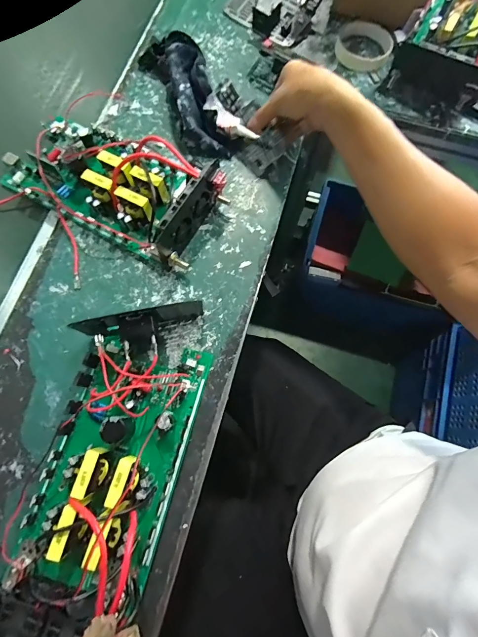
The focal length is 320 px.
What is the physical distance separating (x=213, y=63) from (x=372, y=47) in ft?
0.85

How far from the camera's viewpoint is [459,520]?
0.23 meters

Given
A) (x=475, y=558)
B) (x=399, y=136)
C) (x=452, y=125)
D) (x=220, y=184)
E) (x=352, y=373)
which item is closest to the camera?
(x=475, y=558)

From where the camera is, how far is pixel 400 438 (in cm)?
43.3

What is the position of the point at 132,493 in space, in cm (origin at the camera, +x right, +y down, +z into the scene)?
(-10.3, 16.8, 30.8)

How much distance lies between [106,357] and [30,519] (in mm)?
170

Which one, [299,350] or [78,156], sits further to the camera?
[299,350]

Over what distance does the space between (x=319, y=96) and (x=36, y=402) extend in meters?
0.46

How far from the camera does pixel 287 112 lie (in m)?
0.39

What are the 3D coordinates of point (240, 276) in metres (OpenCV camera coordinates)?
(0.002, -0.053, 0.403)

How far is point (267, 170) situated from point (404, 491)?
1.356 ft

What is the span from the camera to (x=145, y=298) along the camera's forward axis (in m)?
0.39

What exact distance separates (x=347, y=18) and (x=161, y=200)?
451 millimetres

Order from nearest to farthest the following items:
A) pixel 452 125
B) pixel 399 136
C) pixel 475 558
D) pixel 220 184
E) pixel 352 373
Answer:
pixel 475 558 → pixel 399 136 → pixel 220 184 → pixel 452 125 → pixel 352 373

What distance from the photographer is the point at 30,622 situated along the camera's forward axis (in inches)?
10.34

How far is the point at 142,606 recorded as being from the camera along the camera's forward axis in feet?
0.99

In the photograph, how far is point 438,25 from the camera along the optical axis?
1.499ft

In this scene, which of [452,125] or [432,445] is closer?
[432,445]

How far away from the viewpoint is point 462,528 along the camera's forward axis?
0.719 feet

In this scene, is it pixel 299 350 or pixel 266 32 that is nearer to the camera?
pixel 266 32

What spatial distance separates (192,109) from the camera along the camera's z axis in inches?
16.37

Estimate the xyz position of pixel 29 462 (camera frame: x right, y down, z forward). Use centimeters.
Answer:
(-22.1, 15.3, 33.9)

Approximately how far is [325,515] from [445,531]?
158 millimetres
